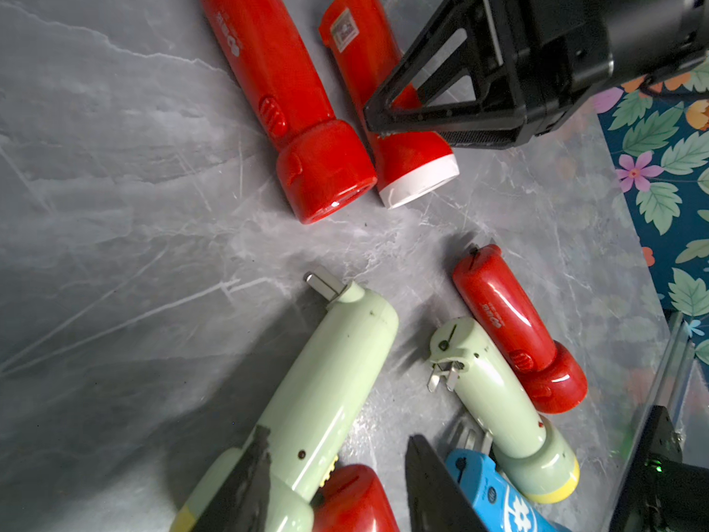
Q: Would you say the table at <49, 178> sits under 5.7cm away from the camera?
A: No.
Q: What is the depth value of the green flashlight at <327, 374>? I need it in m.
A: Approx. 0.135m.
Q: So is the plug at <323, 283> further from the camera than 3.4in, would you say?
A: Yes.
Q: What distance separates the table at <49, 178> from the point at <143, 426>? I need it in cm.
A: Approx. 9.7cm.
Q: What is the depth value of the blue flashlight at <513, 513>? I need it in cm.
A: Approx. 18.8cm.
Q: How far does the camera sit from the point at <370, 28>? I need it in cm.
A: Approx. 18.7cm.
